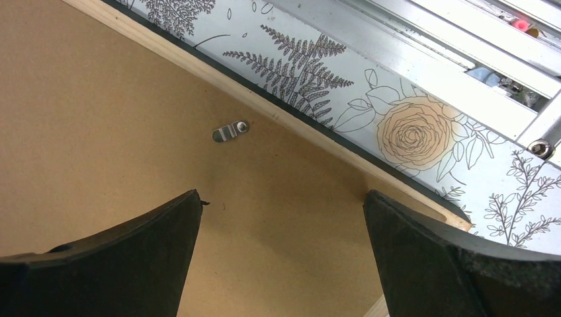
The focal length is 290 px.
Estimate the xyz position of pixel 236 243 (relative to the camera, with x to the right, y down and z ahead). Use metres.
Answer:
(-0.030, 0.052, 0.181)

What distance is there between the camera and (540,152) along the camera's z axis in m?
0.165

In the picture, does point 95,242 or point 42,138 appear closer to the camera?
point 95,242

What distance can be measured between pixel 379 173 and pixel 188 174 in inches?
4.43

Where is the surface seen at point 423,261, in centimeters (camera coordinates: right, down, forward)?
(4.3, 3.0, 8.6)

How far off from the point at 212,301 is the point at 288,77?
161 millimetres

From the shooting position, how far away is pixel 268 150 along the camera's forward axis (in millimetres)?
160

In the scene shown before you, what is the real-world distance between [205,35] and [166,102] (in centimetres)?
4.7

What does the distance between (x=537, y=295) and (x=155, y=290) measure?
0.103m

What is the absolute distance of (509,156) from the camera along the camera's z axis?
0.151 metres

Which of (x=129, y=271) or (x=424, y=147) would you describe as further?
(x=424, y=147)

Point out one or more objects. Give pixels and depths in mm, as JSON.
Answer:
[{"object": "board", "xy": [99, 132], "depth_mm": 183}]

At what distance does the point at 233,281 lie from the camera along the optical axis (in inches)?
7.49

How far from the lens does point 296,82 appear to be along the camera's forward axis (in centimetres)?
16.6

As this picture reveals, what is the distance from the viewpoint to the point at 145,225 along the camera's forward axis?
0.095m

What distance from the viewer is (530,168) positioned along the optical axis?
0.151m

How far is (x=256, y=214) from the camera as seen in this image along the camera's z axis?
0.566ft

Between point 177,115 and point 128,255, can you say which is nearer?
point 128,255
